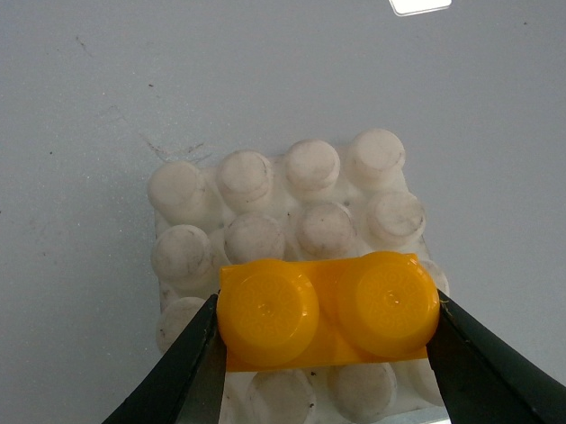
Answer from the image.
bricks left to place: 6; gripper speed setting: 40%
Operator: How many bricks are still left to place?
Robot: 6 bricks
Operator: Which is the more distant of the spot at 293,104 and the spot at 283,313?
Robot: the spot at 293,104
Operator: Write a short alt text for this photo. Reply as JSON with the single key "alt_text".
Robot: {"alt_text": "A gripper holds a small orange brick above a pale studded plate on a grey surface."}
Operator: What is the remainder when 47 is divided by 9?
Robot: The remainder is 2, since 9 times 5 is 45.
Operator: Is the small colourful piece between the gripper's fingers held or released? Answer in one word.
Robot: Held
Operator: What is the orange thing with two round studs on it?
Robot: A toy building brick
